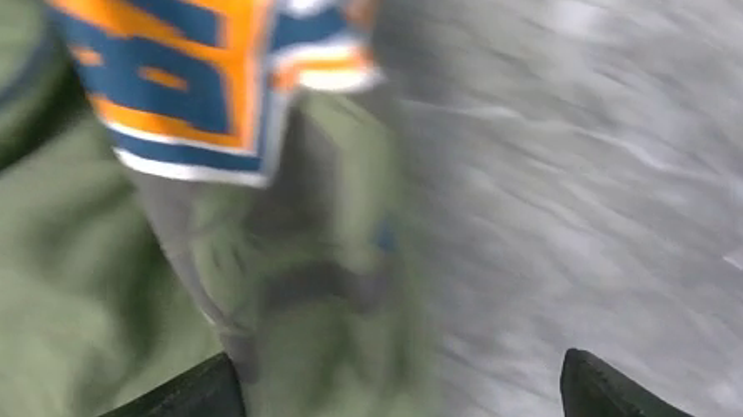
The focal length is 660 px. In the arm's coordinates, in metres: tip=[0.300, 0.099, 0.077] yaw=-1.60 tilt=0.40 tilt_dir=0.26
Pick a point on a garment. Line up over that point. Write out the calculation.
Garment: at (37, 307)
Where the gripper would land: (437, 242)
Gap right in the image ≈ -0.137 m
Gap up in the image ≈ -0.027 m
Image right, in the arm's axes = (cos(yaw), sin(yaw)) = (cos(-1.60), sin(-1.60)) = (-0.029, -1.000)
Image up, in the arm's axes = (-sin(yaw), cos(yaw)) = (1.000, -0.029)
Move = gap right * image right + gap up * image up = -0.137 * (-0.029, -1.000) + (-0.027) * (1.000, -0.029) = (-0.023, 0.138) m
New position = tip + move = (0.300, 0.099) + (-0.023, 0.138) = (0.277, 0.237) m
Distance to move = sqrt((-0.023)^2 + 0.138^2) = 0.140 m
Lined up before moving (within 0.02 m)? 0.140 >= 0.02, so no
